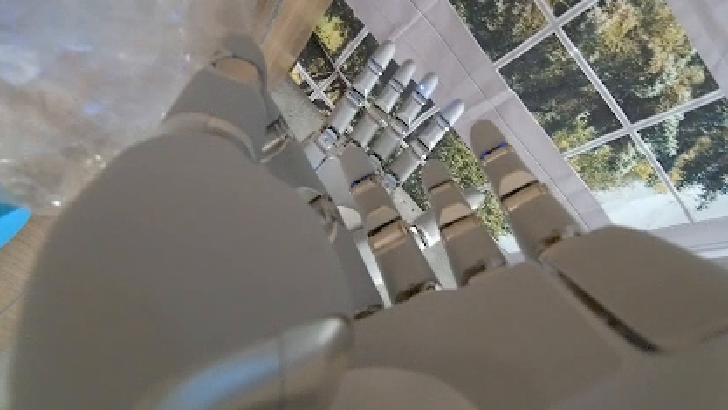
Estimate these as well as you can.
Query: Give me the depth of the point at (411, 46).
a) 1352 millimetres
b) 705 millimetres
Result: b
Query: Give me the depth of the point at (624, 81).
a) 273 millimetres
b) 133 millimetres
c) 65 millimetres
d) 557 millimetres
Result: d
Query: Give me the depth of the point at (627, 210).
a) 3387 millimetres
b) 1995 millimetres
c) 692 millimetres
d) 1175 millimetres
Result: c
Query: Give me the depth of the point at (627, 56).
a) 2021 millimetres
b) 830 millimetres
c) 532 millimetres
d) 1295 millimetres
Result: c
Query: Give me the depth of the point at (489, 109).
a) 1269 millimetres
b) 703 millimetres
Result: b
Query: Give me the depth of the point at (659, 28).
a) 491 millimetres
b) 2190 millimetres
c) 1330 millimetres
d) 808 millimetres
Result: a
